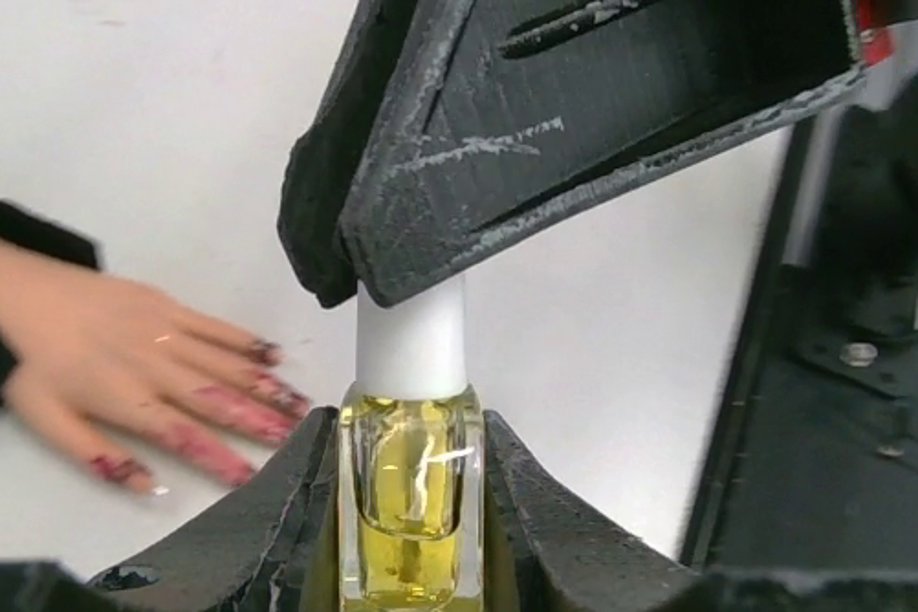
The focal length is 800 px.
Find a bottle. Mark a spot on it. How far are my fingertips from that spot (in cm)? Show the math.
Where the fingertips would meet: pixel (415, 429), depth ≈ 14.9 cm
Bottle: pixel (409, 433), depth ≈ 11.4 cm
Ahead = object depth − fingertip depth = 11.4 − 14.9 = -3.5 cm
Right of the fingertips ≈ 0.0 cm
Down from the fingertips ≈ -0.4 cm
Distance = √(ahead² + right² + down²) = √((-3.5)² + 0.0² + (-0.4)²) = 3.5 cm
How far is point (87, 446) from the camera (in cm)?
36.3
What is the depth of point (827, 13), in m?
0.116
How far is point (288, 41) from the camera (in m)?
0.496
